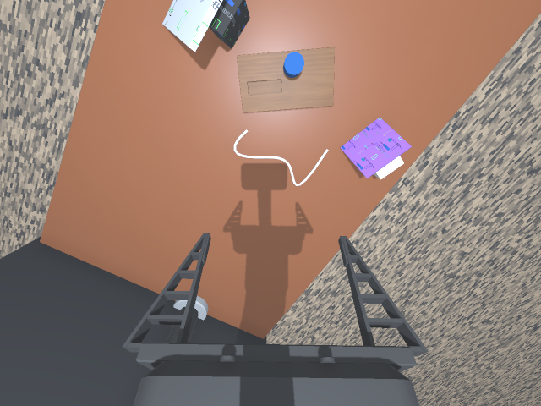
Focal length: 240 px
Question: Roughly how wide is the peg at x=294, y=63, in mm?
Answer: 32

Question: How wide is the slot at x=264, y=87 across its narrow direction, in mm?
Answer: 23

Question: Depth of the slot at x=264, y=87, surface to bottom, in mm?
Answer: 7

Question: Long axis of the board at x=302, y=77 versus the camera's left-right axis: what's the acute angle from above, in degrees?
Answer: 4

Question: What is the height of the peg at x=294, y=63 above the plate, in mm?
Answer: 41

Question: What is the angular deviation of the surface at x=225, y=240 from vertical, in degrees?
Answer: 90

